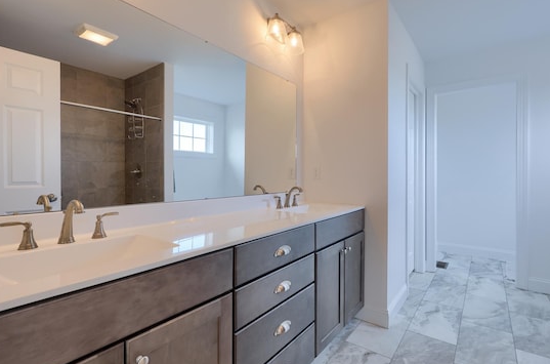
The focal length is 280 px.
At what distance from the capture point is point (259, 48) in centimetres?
200

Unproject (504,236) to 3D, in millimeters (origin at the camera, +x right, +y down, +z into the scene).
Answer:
(2935, 697, 3685)

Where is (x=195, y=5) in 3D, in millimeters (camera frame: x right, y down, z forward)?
(-449, -984, 1547)

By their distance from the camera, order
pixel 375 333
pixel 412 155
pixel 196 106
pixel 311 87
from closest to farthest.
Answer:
1. pixel 196 106
2. pixel 375 333
3. pixel 311 87
4. pixel 412 155

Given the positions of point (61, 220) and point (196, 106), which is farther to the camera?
point (196, 106)

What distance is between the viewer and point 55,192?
106 cm

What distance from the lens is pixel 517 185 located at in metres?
2.75

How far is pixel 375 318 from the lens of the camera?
208cm

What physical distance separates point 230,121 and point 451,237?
371 centimetres

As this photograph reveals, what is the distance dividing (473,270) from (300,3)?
3.34 meters

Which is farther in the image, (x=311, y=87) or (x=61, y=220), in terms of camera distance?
(x=311, y=87)

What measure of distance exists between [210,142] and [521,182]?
2903mm

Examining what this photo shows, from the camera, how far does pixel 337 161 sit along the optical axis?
225 centimetres

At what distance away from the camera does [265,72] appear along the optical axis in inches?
81.1

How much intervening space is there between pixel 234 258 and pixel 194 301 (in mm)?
207

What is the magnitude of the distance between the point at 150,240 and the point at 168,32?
107 cm

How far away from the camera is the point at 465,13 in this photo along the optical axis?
2.25 meters

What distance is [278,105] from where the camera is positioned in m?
2.20

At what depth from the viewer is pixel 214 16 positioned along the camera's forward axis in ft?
5.45

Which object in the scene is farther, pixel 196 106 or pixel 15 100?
pixel 196 106

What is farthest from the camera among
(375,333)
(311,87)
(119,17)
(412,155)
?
(412,155)

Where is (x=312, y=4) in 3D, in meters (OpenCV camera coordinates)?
(0.28, -1.32, 2.10)

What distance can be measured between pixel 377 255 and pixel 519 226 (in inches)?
67.7
